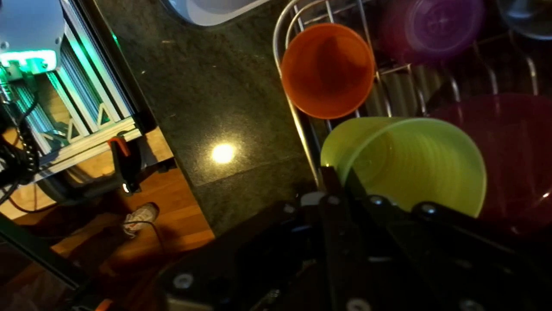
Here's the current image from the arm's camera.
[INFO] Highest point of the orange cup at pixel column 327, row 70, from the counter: 0.13m
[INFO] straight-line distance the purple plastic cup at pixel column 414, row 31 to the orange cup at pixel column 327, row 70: 0.10m
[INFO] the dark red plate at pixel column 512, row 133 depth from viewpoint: 0.31m
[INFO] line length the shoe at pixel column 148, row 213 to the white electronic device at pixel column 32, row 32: 1.31m
